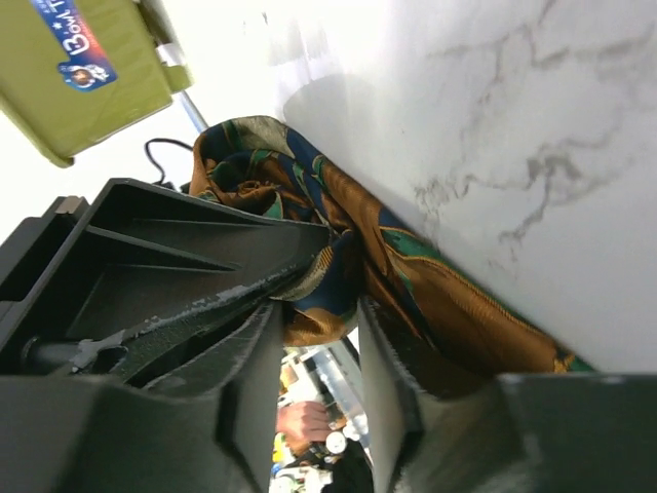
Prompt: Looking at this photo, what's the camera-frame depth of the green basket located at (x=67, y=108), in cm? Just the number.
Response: 39.0

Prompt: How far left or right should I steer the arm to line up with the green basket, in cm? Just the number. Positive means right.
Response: -25.1

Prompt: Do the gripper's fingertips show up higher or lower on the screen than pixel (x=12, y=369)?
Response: higher

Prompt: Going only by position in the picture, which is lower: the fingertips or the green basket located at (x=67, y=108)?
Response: the fingertips

